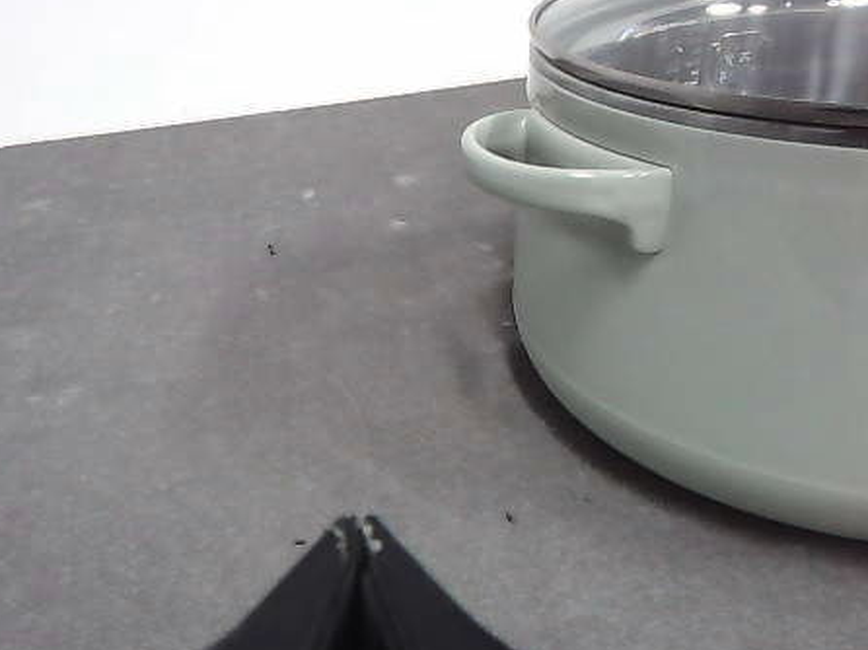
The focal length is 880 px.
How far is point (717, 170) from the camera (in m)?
0.227
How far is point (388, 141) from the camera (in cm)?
65.8
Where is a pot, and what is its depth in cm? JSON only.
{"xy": [728, 162], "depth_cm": 22.4}
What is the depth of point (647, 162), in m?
0.243
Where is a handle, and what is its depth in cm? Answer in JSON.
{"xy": [625, 189], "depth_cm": 24.0}
